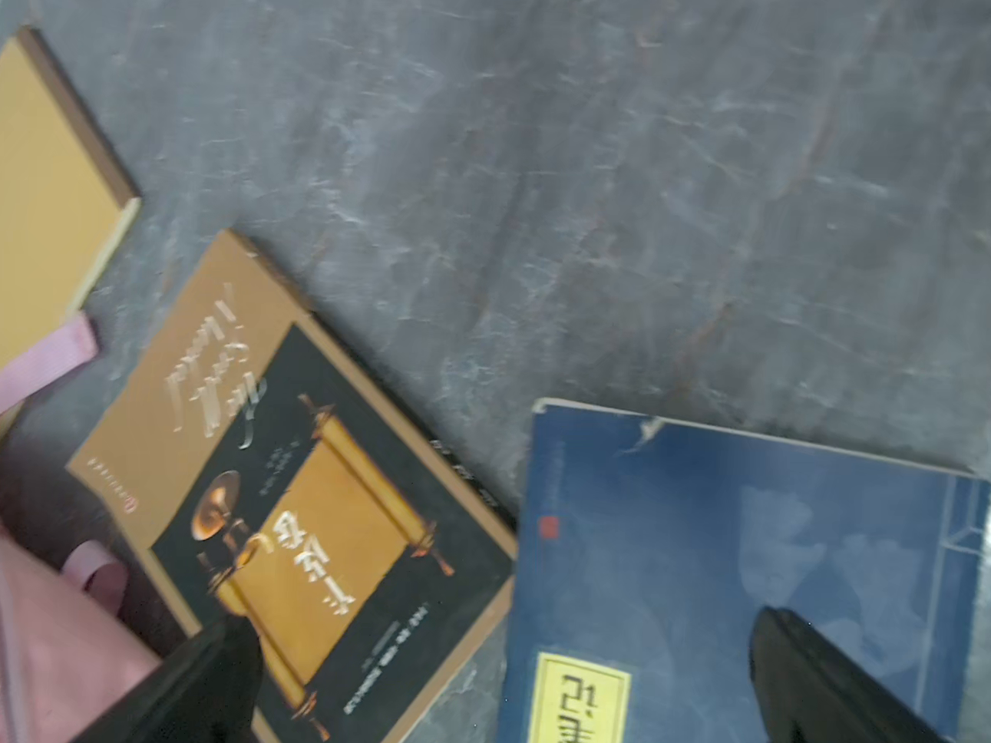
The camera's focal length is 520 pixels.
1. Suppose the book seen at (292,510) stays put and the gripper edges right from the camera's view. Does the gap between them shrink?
No
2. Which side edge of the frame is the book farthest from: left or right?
Right
